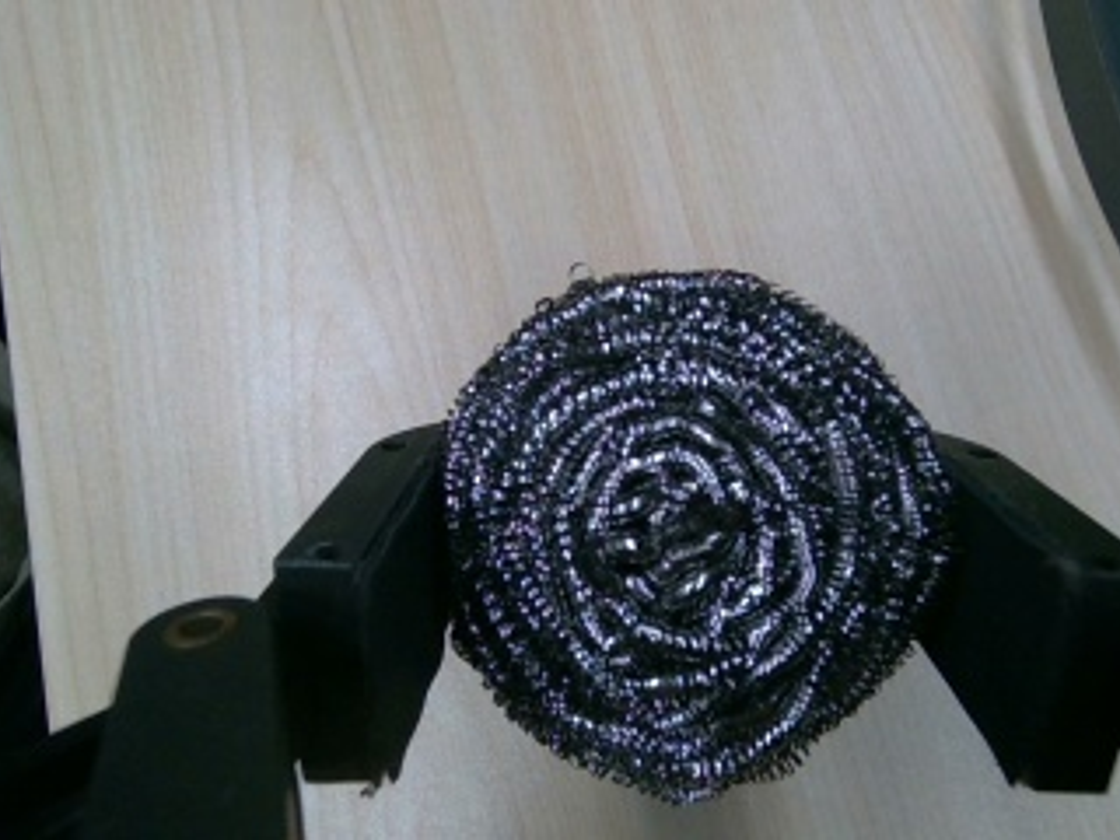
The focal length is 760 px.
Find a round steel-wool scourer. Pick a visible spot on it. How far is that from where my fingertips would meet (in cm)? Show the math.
Where the fingertips would meet: at (661, 463), depth ≈ 11.2 cm
Round steel-wool scourer: at (698, 481), depth ≈ 6.6 cm
Forward = object depth - fingertip depth = 6.6 - 11.2 = -4.6 cm
Right of the fingertips ≈ 0.0 cm
Down from the fingertips ≈ -0.1 cm
Distance = √(forward² + right² + down²) = √((-4.6)² + 0.0² + (-0.1)²) = 4.6 cm
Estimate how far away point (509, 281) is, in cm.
16.3
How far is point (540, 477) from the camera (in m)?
0.070
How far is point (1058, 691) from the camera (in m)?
0.066
